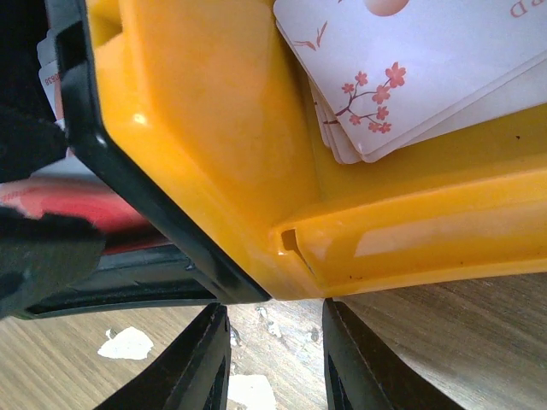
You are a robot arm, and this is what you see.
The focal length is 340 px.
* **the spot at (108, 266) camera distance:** 9 cm
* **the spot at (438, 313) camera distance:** 11 cm
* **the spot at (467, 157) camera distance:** 10 cm
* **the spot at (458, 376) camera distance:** 10 cm
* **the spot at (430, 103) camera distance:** 9 cm
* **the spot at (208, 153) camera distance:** 6 cm
